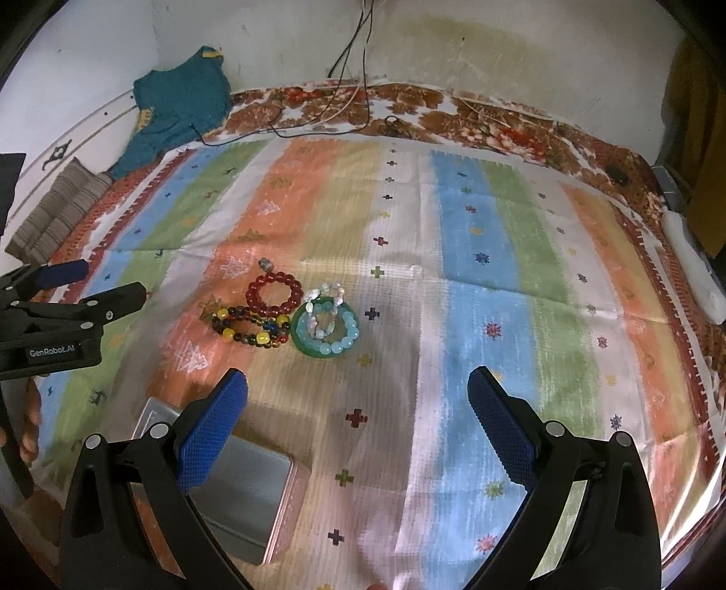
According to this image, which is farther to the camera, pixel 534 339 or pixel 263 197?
pixel 263 197

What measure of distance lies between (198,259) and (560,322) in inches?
19.86

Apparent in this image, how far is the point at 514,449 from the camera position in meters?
0.068

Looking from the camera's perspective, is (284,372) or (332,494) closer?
(332,494)

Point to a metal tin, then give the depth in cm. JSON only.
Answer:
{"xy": [241, 481], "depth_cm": 14.7}

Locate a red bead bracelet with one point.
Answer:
(273, 293)

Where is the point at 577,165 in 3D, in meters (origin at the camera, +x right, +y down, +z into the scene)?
(0.629, -0.381, 0.564)

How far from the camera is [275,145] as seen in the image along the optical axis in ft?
1.816

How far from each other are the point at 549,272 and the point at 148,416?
51.4cm

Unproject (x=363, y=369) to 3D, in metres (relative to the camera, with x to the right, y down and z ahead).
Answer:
(0.001, 0.071, 0.268)

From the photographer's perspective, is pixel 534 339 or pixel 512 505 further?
pixel 534 339

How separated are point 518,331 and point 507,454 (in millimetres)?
259

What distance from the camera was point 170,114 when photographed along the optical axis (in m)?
0.602

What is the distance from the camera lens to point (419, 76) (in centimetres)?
68.7

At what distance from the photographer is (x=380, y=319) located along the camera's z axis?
0.301 metres

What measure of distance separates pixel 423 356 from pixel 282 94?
0.932 m

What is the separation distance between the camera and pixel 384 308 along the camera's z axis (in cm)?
30.8

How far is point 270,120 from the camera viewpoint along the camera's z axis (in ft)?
2.156

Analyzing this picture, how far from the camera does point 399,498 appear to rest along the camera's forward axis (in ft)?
0.608
